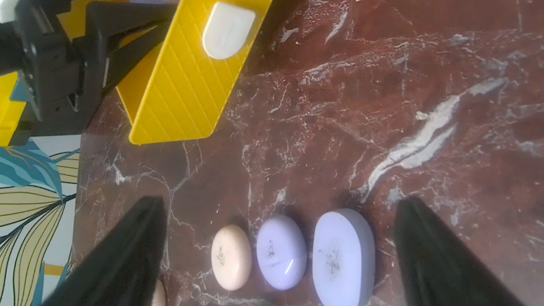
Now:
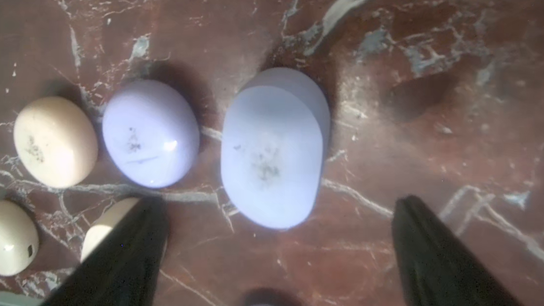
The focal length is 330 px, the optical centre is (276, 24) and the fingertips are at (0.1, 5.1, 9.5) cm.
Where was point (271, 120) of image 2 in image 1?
[335, 232]
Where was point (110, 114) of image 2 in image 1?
[262, 232]
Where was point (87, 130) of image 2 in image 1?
[248, 250]
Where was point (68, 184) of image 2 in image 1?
[233, 288]
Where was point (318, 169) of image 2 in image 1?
[360, 269]
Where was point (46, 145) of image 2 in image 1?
[227, 252]
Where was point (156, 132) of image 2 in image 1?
[283, 247]
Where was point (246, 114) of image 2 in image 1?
[323, 228]
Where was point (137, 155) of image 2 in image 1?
[271, 260]
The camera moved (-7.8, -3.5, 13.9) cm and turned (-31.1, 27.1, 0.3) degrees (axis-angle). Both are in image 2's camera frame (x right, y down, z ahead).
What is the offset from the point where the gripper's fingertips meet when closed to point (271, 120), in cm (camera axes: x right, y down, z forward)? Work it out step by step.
In image 1: (335, 232)
Lens distortion: small
With the camera's turn undone = (335, 232) rotated by (31.1, -27.1, -0.3) degrees = (175, 31)
Parallax in x = 175 - 271 = -96 px
Pixels from centre = 175 - 276 = -101 px
Depth = (focal length * move right - pixels from centre * move ahead) / parallax = (330 * (-7.8) - (-101) * 13.9) / (-96) = (-2574 - (-1403.9)) / (-96) = -1170.1 / (-96) = 12.2 cm
Right of the camera: about -0.2 cm
Down from the camera: about 3.3 cm
Offset = (right, down, depth) - fingertips = (-0.2, 3.3, 12.2) - (0.1, 5.1, 9.5) = (-0.3, -1.8, 2.7) cm
Would closing now pinch that exact spot? no
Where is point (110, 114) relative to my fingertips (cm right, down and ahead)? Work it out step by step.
In image 1: (262, 232)
Lens distortion: small, but non-square pixels can throw off triangulation
Depth: about 15.5 cm
Right of the camera: about -7.8 cm
Down from the camera: about 4.0 cm
Offset = (right, down, depth) - fingertips = (-7.8, 4.0, 15.5) - (0.1, 5.1, 9.5) = (-7.9, -1.1, 6.0) cm
Would closing now pinch that exact spot? no
